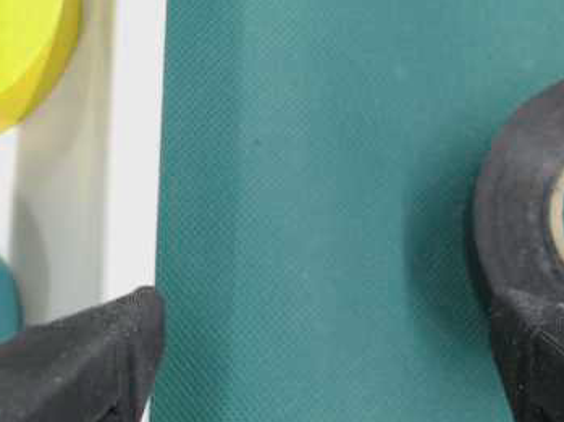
How far away from the viewer does the point at (206, 196) sit?
A: 111 mm
B: 51 mm
C: 244 mm
D: 534 mm
=> C
Let me know the depth of the point at (248, 20).
A: 256 mm
B: 485 mm
=> A
dist the point at (532, 39) to the point at (67, 233)?
A: 216 mm
B: 122 mm
=> B
From the camera, how far is the point at (532, 39)?
A: 545 mm
B: 797 mm
C: 372 mm
D: 254 mm
=> D
